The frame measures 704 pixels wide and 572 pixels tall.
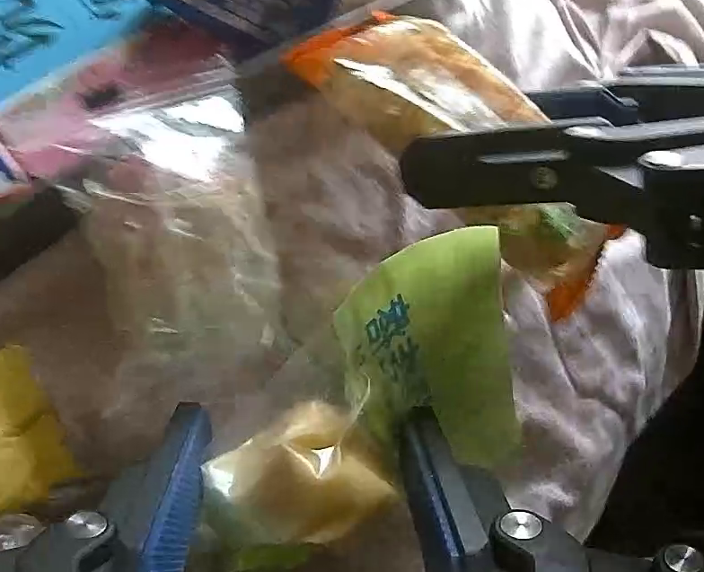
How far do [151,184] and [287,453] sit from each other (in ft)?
0.213

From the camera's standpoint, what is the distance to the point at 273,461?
0.102m

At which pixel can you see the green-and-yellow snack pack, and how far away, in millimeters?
(294,487), 99 millimeters

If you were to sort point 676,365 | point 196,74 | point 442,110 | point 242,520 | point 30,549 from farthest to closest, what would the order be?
point 676,365 → point 196,74 → point 442,110 → point 242,520 → point 30,549

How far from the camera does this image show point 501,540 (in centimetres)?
7.5

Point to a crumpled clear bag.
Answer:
(178, 253)

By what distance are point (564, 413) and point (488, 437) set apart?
0.157ft

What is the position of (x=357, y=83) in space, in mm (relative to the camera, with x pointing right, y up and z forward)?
(2, 52, 137)

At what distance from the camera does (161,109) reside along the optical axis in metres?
0.128

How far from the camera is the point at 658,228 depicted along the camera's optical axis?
84 millimetres

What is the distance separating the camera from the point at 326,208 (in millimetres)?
172

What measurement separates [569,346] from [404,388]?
8.0 cm

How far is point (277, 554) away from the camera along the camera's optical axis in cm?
10.3

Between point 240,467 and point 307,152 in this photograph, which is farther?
point 307,152

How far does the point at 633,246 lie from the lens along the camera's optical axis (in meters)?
0.194

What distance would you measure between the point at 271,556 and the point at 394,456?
3.3 cm

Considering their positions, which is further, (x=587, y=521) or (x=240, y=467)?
(x=587, y=521)

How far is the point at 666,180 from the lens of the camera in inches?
3.16

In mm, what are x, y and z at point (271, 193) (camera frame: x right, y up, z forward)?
(-24, 28, 162)
